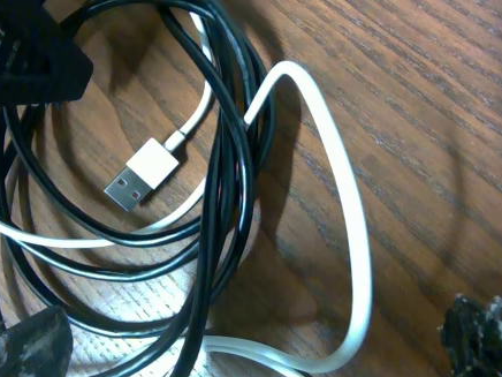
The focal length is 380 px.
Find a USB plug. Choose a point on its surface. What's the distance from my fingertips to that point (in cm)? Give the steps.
Where the fingertips would meet: pixel (248, 343), depth: about 9.5 cm
USB plug: pixel (153, 163), depth: about 13.9 cm
Forward = object depth - fingertip depth = 13.9 - 9.5 = 4.4 cm
Right of the fingertips: about -3.5 cm
Down from the fingertips: about -5.1 cm
Straight-line distance = sqrt(forward^2 + right^2 + down^2) = sqrt(4.4^2 + (-3.5)^2 + (-5.1)^2) = 7.6 cm
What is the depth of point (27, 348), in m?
0.077
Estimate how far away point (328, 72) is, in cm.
13.1
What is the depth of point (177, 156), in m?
0.140
